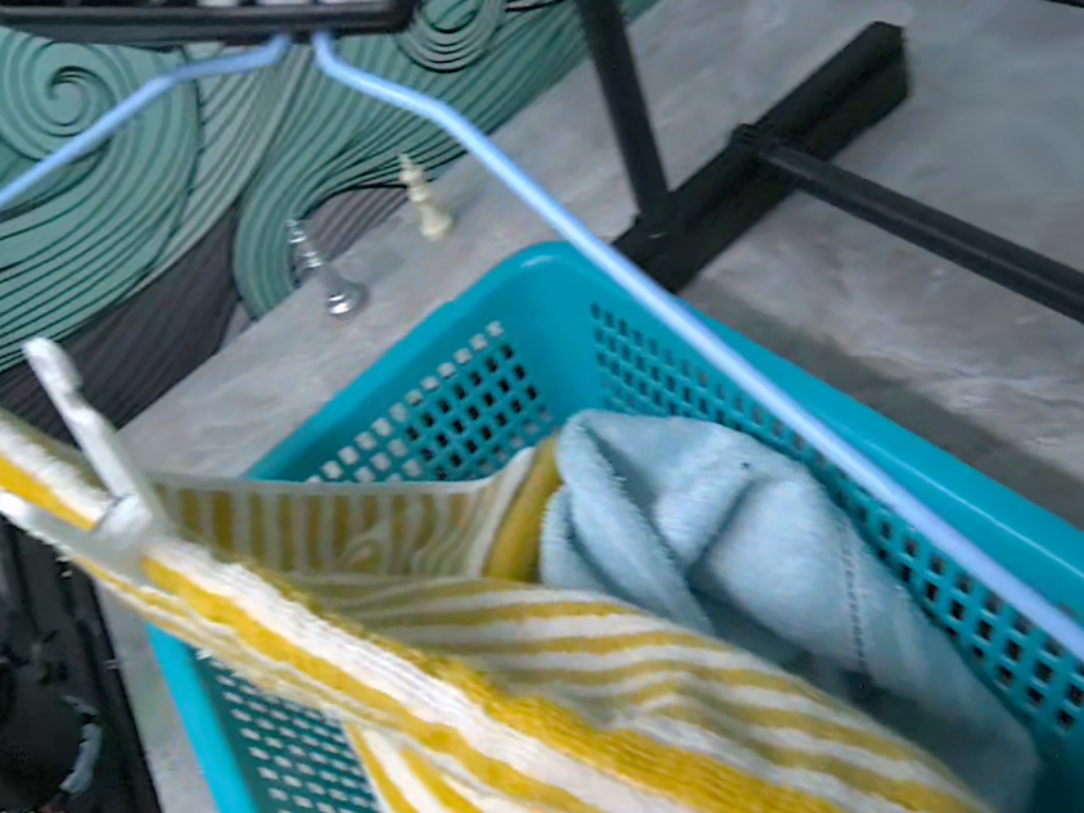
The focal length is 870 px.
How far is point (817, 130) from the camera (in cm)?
53.6
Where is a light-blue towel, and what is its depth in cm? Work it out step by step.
Location: (690, 525)
Edge pixels: (557, 465), (979, 678)
Apparent size = √((979 − 557)² + (678 − 465)²) = 473 px
Real size ≈ 16.2 cm
Distance = focal length × real size / apparent size = 870 × 16.2 / 473 = 29.8 cm
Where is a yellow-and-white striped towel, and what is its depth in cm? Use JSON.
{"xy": [647, 809], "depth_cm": 16.5}
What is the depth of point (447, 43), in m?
0.728
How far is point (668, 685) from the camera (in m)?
0.203
